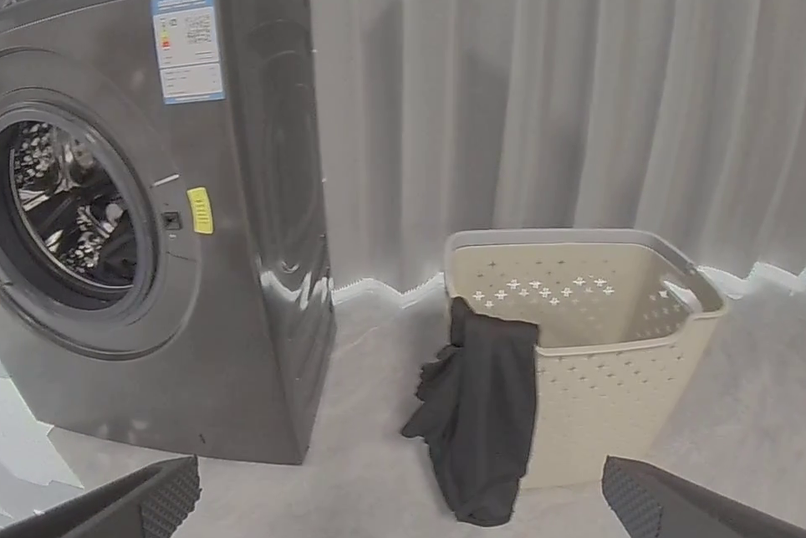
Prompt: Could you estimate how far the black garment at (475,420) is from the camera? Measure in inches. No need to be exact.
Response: 19 inches

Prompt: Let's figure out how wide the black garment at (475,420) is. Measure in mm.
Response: 150 millimeters

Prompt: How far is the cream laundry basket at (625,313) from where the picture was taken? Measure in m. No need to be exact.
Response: 0.73 meters

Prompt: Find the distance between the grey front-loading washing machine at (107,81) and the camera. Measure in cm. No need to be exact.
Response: 40 centimeters

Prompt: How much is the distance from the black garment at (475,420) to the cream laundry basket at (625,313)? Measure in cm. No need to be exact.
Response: 43 centimeters

